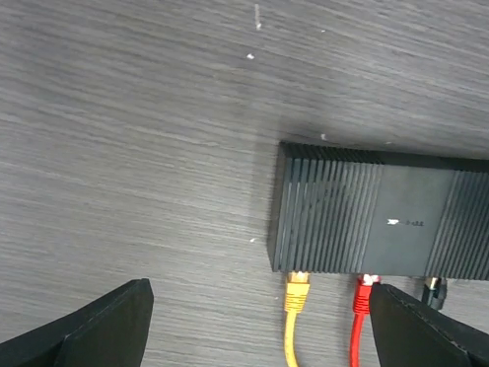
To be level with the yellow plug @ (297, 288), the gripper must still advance 5.7 centimetres.
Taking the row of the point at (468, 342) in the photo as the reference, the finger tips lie above it.
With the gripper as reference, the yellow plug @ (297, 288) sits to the right.
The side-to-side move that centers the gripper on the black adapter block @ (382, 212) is 6.4 centimetres right.
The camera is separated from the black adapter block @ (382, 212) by 22.6 centimetres.
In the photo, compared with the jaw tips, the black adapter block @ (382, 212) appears higher.
